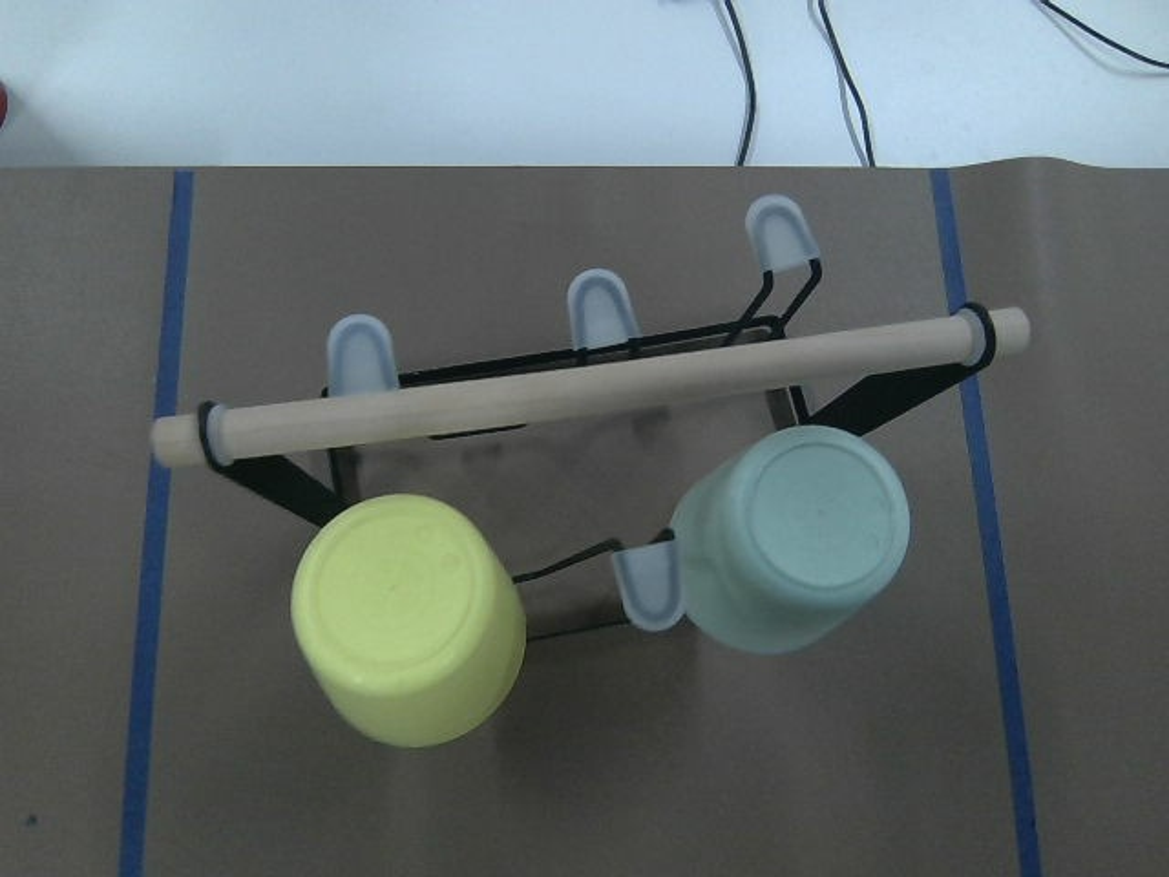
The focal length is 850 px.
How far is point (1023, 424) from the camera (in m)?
0.437
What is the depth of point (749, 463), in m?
0.264
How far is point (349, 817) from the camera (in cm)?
37.9
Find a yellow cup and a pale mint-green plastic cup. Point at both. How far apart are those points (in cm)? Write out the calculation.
Yellow cup: pixel (408, 616), depth ~ 23.8 cm
Pale mint-green plastic cup: pixel (793, 534), depth ~ 25.7 cm
Gap in the image plane ~ 11.5 cm
Depth gap = 25.7 - 23.8 = 1.9 cm
Straight-line distance = sqrt(gap in the image plane**2 + depth gap**2) = sqrt(11.5**2 + 1.9**2) = 11.7 cm
